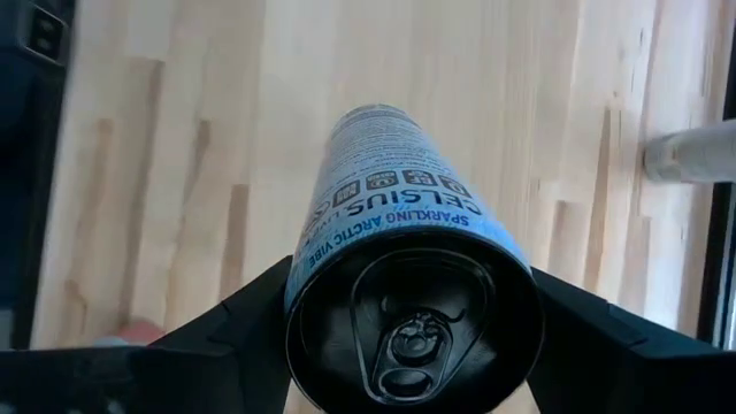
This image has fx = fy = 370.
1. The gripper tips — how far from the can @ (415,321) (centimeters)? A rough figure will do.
4 centimeters
